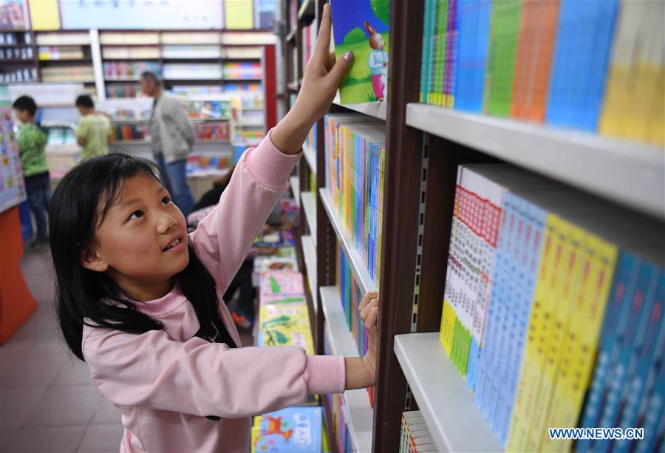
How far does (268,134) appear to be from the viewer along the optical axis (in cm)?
105

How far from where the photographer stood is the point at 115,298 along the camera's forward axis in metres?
1.02

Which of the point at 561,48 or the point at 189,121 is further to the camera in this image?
the point at 189,121

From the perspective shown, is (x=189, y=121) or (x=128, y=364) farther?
(x=189, y=121)

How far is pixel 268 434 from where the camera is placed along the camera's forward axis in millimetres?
1771

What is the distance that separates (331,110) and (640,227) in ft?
4.86

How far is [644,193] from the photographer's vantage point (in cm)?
28

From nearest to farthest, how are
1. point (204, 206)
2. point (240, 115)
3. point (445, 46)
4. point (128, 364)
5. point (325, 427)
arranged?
point (445, 46) < point (128, 364) < point (325, 427) < point (204, 206) < point (240, 115)

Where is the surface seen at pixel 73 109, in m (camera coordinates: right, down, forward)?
(-3.96, -1.79, 6.98)

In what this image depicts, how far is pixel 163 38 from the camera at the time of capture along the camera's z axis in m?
8.44

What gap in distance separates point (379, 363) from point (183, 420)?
1.57ft

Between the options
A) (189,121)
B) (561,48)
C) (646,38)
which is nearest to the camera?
(646,38)

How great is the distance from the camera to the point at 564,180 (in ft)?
1.14

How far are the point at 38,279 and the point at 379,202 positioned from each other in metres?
4.14

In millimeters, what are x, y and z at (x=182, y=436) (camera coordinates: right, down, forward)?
(-344, 482, 1051)

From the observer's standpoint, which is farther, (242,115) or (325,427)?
(242,115)

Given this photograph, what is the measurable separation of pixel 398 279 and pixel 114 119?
6.07 m

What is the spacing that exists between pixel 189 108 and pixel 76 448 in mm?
4683

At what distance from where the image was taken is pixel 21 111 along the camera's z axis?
445cm

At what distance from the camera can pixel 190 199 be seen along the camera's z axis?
5.20m

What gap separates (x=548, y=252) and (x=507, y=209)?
93 mm

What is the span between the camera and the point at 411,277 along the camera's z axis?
0.80 metres

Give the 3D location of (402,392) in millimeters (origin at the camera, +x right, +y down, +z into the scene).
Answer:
(136, 323, 890)
